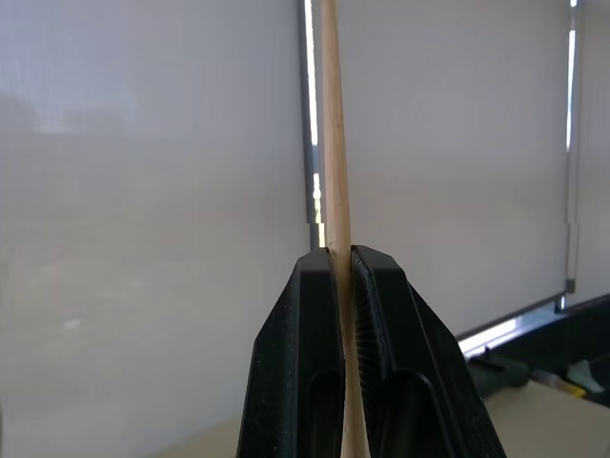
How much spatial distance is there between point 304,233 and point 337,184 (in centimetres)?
61.3

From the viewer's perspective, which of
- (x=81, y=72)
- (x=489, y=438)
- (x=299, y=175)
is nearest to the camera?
(x=489, y=438)

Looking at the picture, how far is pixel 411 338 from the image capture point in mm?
64

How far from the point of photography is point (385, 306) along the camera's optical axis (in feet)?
0.22

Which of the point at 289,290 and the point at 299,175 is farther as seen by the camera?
the point at 299,175

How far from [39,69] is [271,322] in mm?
584

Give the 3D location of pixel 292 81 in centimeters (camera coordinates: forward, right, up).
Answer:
(68.1, -2.2, 26.9)

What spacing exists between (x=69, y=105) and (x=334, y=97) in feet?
1.77

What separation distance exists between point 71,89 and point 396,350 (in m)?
0.59

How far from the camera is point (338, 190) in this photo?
0.318 ft

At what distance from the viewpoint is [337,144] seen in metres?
0.10

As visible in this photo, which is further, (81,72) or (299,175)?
(299,175)

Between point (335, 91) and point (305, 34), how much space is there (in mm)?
665

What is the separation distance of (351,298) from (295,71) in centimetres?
66.8

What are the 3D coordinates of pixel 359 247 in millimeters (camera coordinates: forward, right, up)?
(95, 14, -4)

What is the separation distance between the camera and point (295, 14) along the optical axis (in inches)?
26.43

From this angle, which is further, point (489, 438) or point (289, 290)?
point (289, 290)

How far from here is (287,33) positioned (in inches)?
26.28

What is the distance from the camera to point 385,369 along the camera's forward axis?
0.199 ft

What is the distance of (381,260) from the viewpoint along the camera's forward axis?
0.273 feet

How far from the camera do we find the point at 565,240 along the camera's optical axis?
1253 mm

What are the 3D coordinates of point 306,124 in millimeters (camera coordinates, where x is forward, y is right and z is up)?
(702, 4, 197)

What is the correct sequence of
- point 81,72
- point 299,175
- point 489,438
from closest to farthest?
point 489,438 → point 81,72 → point 299,175
